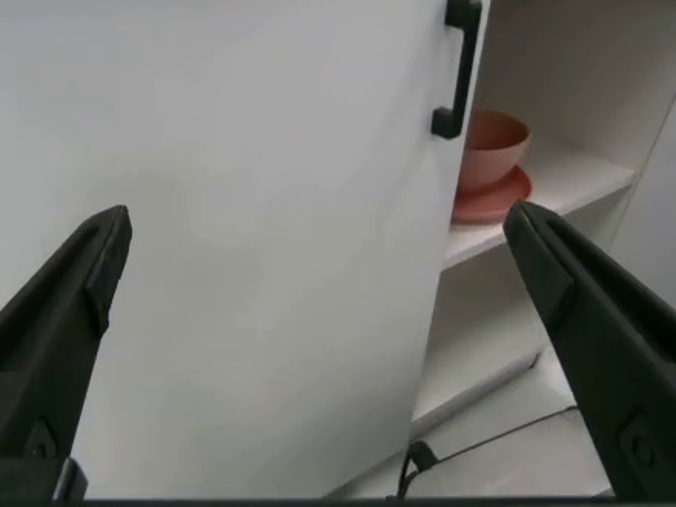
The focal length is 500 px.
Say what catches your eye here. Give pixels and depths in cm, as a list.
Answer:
- black handle (464, 66): 36.8 cm
- shut door (180, 198): 29.7 cm

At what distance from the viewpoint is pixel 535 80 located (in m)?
0.791

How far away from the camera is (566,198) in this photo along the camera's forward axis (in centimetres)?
66.0

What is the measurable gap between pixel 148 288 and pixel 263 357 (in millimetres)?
135

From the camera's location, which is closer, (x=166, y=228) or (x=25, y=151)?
(x=25, y=151)

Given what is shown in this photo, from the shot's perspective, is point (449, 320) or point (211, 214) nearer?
point (211, 214)

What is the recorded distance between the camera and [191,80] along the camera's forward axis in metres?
0.265

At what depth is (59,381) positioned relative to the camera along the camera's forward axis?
0.272 feet

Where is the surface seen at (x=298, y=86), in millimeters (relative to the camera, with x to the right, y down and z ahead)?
(-25, -102, 309)

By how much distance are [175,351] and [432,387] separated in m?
0.500

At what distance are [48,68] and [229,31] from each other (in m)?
0.094

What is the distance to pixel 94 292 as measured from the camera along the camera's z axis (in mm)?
97

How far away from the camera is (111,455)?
14.55 inches

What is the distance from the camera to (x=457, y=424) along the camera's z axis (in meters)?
0.855

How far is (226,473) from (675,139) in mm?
661

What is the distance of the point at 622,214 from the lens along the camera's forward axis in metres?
0.753

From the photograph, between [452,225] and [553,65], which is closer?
[452,225]

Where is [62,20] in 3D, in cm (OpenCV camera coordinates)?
(-12.4, -10.5, 21.5)
